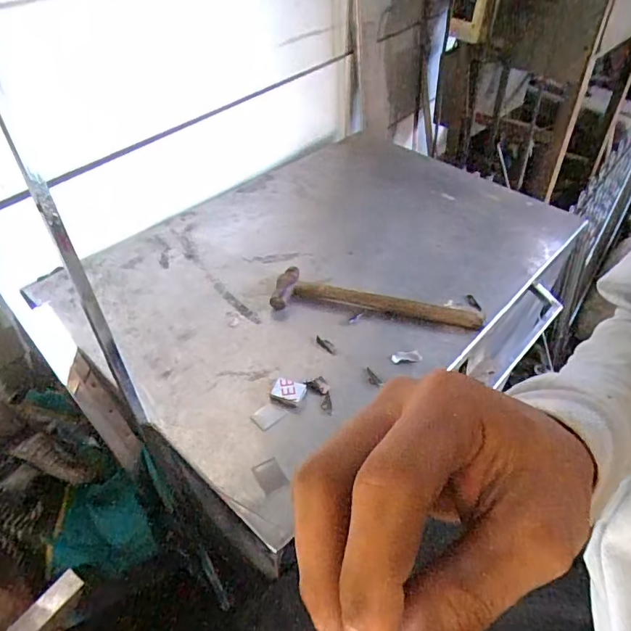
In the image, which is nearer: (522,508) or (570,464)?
(522,508)

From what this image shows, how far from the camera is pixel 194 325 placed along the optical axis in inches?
24.98

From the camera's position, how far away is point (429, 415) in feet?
0.49

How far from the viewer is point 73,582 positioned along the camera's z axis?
0.48 m

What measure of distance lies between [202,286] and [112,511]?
33.0 cm

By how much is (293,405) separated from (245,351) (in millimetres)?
106

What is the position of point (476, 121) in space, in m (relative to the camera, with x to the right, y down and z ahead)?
(0.410, -0.493, 1.207)

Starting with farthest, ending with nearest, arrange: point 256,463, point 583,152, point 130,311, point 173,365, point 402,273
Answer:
point 583,152 → point 402,273 → point 130,311 → point 173,365 → point 256,463

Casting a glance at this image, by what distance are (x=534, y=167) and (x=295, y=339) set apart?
88.4cm

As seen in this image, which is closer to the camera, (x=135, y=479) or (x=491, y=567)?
(x=491, y=567)

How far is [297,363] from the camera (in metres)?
0.59

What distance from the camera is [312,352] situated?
1.999ft

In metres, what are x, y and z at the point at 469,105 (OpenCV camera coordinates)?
(0.382, -0.521, 1.177)

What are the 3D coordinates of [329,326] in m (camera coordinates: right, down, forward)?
(0.019, 0.014, 0.644)

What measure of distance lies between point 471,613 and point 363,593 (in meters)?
0.04

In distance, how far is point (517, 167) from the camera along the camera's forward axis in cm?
115.8

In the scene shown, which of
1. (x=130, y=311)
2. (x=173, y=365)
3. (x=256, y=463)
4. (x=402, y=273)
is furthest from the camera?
(x=402, y=273)

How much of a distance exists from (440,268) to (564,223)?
0.980 ft

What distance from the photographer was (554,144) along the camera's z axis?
1.14m

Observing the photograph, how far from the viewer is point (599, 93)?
4.192ft

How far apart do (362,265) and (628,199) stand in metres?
1.27

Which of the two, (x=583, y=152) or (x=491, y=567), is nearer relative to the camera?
(x=491, y=567)

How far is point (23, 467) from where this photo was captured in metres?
0.66
